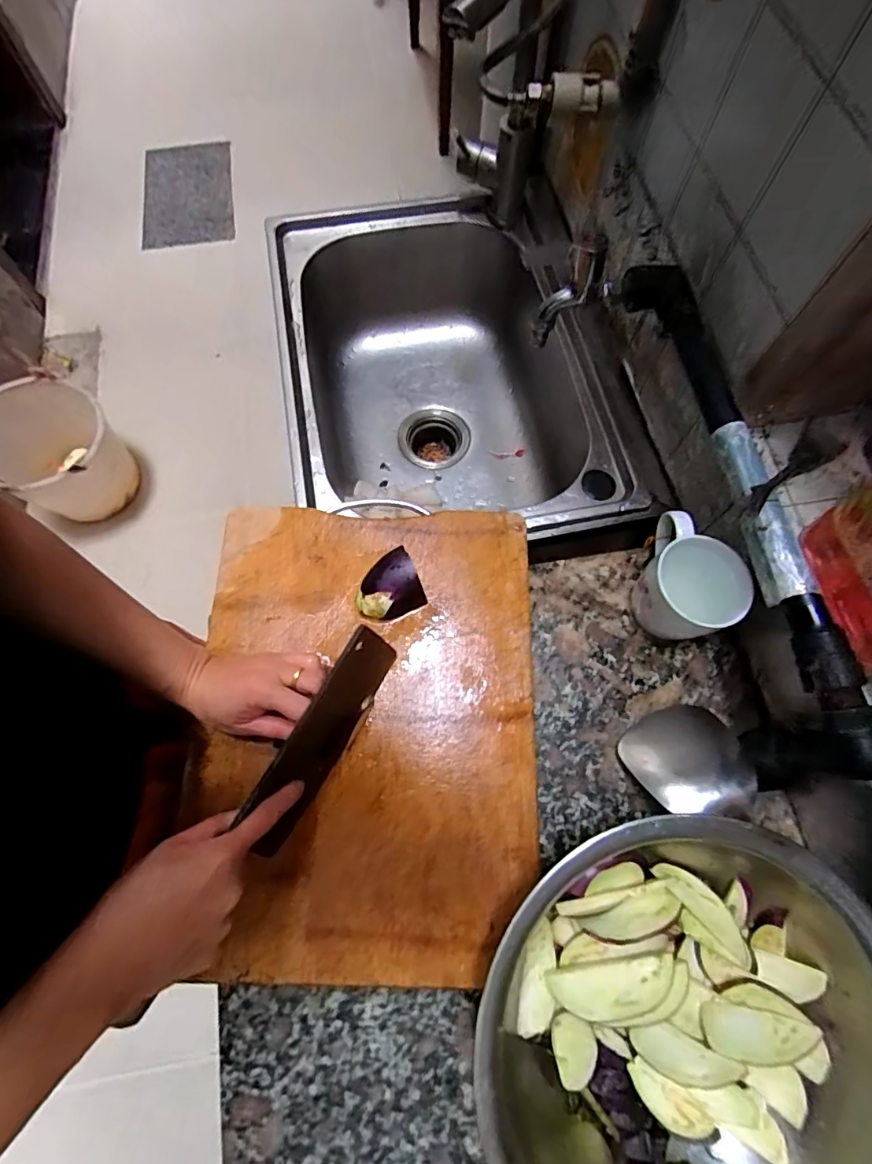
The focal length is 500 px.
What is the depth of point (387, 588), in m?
0.450
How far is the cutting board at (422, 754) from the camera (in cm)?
44.4
